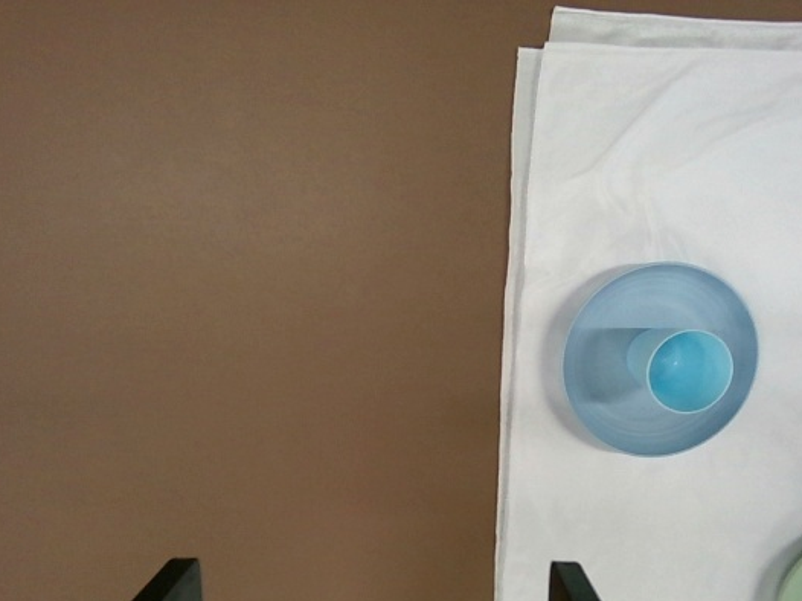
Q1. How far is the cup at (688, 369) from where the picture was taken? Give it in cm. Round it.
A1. 56 centimeters, roughly.

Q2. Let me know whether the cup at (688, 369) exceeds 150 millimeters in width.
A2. No

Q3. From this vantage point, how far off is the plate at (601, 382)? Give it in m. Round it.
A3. Roughly 0.61 meters from the viewpoint.

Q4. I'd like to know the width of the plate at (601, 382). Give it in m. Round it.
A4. Maybe 0.20 meters.

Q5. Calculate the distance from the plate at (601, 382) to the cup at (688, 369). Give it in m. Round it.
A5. Approximately 0.08 meters.

